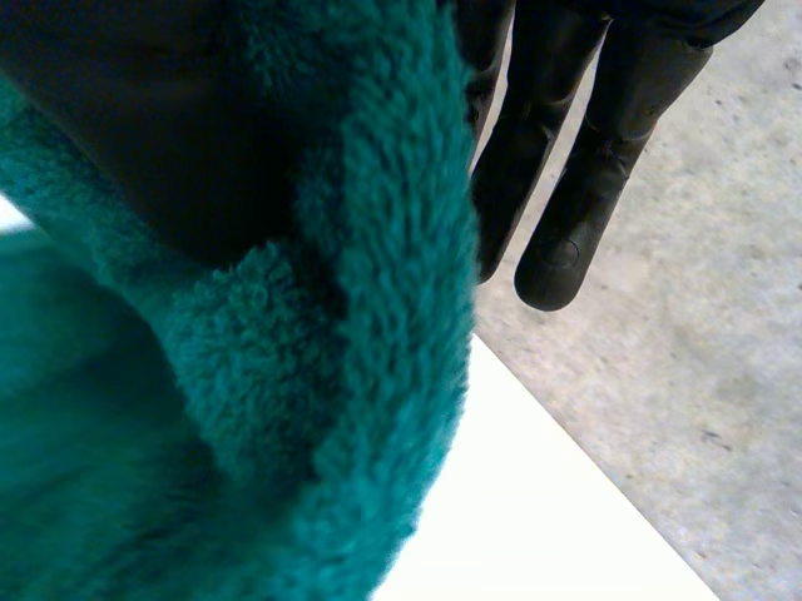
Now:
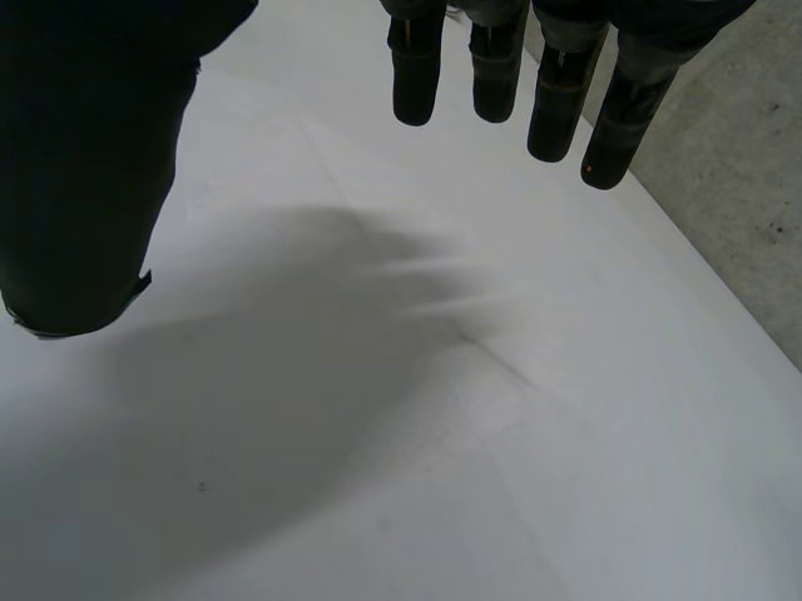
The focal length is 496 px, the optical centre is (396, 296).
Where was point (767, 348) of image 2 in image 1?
[552, 435]
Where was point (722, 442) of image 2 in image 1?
out of view
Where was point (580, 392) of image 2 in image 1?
out of view
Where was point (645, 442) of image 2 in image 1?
out of view
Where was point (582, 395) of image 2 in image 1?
out of view
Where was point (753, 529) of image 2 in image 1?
out of view
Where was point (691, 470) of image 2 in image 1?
out of view
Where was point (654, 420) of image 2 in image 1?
out of view
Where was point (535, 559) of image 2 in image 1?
out of view
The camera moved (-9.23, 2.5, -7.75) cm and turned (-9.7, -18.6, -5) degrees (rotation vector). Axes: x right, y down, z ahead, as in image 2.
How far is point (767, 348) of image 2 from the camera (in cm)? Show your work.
Same point in image 1: (552, 435)
Lens distortion: small
With the camera's turn undone = (552, 435) rotated by (9.7, 18.6, 5) degrees = (734, 385)
Shift in y = 385 - 348 = 37 px
Pixels from centre = 385 - 296 = 89 px
Depth = (focal length * move down - pixels from centre * move ahead) / shift = (496 * 2.5 - 89 * (-7.75)) / 37 = (1240 - (-689.75)) / 37 = 1929.75 / 37 = 52.2 cm
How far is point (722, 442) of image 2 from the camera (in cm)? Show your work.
Same point in image 1: out of view, so can't triangulate
Depth ~ 30.7 cm
